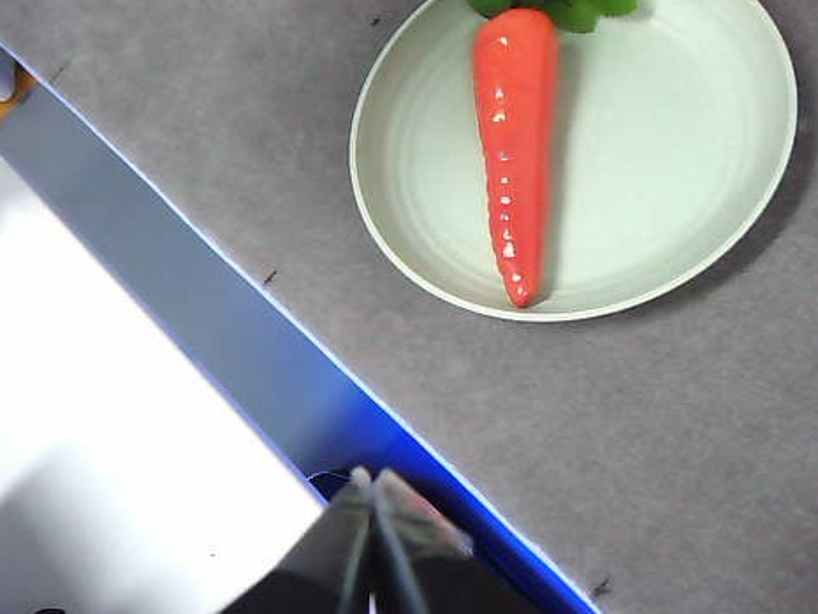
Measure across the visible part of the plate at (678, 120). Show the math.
True span ≈ 19.5 cm
Opposite edges: (356, 199), (791, 70)
Apparent span = √((791 - 356)² + (199 - 70)²) = 454 px
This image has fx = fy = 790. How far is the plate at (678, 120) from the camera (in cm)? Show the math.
Depth = focal length · true span / apparent span = 790 · 19.5 / 454 = 33.9 cm
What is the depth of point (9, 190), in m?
0.48
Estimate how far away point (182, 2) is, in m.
0.48
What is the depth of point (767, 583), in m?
0.30
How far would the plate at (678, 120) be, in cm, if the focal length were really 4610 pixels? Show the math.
Depth = focal length · true span / apparent span = 4610 · 19.5 / 454 = 198.0 cm
